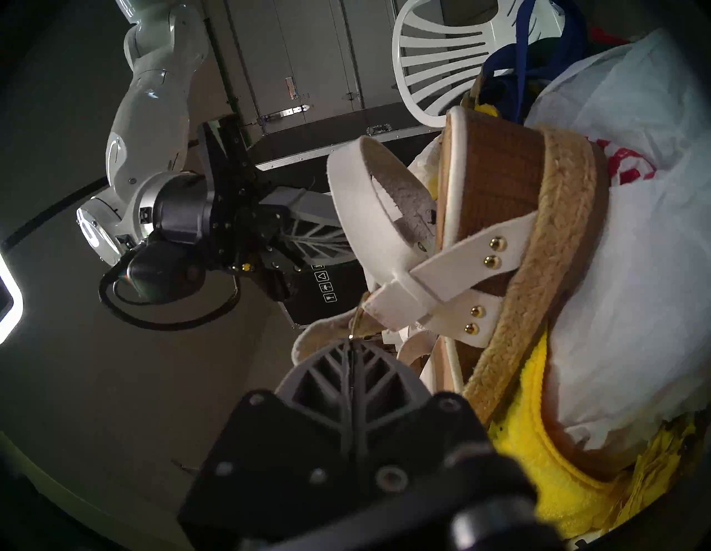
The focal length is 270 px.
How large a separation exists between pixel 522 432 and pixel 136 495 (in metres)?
2.787

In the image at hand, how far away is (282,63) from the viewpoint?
2434mm

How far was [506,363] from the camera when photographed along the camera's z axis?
0.121m

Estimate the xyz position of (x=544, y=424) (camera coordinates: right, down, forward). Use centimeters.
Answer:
(8.8, 7.0, 10.9)

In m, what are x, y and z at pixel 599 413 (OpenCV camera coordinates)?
(0.095, 0.054, 0.084)

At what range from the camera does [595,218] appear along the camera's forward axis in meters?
0.087

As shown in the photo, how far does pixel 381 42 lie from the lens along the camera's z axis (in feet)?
7.620

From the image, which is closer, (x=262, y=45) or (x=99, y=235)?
(x=99, y=235)

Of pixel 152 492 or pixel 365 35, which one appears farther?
pixel 365 35

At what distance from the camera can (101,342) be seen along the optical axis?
1.634 metres

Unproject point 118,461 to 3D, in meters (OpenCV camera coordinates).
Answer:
(-1.729, 1.383, 1.507)

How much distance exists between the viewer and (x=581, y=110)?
101 millimetres

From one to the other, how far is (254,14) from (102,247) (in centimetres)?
320.3

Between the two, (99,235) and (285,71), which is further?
(285,71)

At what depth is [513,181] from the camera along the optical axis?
10.2 cm

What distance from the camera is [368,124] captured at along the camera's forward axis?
1.259m

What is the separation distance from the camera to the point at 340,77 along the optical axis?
8.296 feet

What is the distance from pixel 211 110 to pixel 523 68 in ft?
10.513

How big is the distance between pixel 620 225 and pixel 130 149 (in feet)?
1.099

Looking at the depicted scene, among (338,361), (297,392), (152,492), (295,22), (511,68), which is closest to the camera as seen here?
(297,392)

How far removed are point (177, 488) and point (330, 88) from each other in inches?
158.23

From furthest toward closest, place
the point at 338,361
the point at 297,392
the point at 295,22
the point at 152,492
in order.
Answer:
1. the point at 295,22
2. the point at 152,492
3. the point at 338,361
4. the point at 297,392

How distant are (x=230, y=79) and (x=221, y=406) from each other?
3421mm
